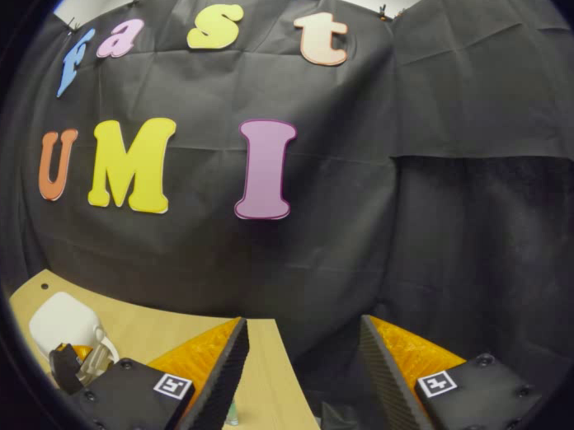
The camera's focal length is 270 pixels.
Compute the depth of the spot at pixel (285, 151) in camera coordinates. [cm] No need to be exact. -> 76
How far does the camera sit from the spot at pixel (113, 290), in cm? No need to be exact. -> 75
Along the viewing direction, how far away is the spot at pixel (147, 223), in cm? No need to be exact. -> 75
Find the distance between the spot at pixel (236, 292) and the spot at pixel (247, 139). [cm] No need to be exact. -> 53
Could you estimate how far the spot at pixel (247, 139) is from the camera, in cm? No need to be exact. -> 74
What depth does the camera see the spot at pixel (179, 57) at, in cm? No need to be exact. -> 68
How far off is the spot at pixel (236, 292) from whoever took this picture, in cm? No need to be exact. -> 81
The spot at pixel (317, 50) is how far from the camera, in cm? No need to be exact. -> 76
